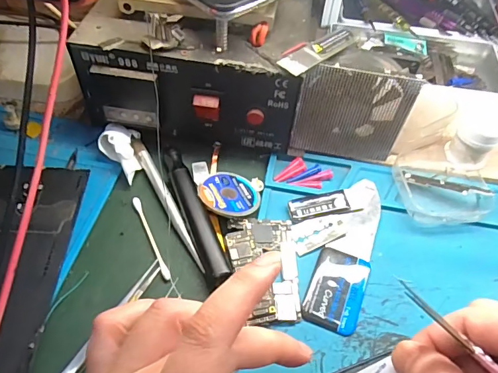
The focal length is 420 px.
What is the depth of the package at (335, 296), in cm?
26.9
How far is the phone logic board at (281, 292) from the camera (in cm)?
27.5
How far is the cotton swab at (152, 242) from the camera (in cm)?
29.1
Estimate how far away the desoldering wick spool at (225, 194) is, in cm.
30.5
